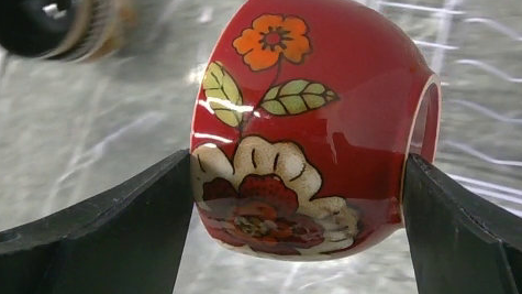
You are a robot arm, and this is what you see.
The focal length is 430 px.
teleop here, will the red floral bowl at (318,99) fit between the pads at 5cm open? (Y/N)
N
